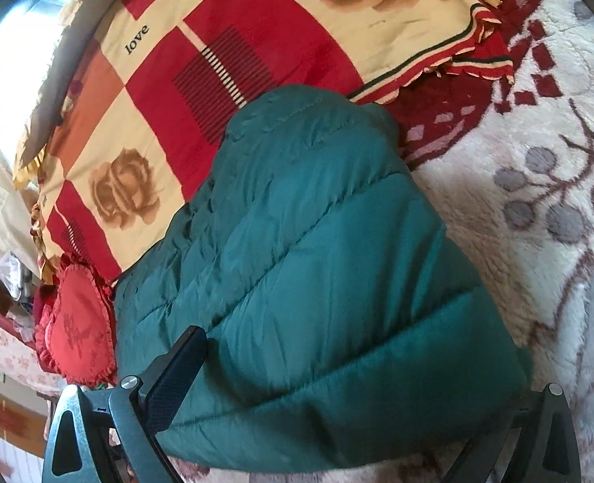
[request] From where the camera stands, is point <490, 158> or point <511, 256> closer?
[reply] That's point <511, 256>.
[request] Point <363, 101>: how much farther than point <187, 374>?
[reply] Point <363, 101> sits 0.127 meters further back.
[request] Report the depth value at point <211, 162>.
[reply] Maybe 0.292 meters.
